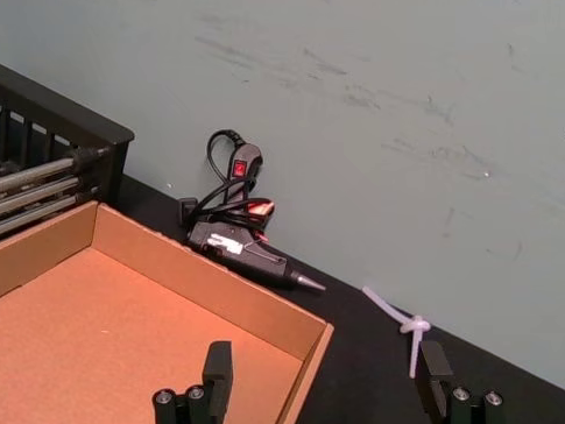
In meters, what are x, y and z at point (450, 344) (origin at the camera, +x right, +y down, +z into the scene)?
(0.150, 0.118, 0.398)

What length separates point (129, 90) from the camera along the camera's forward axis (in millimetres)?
448

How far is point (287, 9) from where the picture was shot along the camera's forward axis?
0.366m

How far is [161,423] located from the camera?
0.485 ft

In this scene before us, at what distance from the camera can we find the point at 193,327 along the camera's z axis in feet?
1.067

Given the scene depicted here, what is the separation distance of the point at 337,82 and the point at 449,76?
8.7 cm

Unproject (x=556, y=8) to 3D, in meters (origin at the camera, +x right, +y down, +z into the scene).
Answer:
(0.184, -0.137, 0.298)

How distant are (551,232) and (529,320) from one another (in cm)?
8.4

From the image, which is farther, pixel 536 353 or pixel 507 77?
pixel 536 353

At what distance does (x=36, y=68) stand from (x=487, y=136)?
0.441 meters

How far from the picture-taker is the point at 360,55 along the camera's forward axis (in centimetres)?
35.6

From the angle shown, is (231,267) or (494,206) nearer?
(494,206)

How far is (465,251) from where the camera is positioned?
0.378 m

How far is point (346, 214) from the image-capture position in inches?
15.99

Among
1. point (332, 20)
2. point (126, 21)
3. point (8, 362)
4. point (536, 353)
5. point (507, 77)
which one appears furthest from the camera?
point (126, 21)

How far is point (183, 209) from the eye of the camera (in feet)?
1.384

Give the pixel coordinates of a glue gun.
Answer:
[241, 241]

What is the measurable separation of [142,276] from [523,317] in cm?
31.7
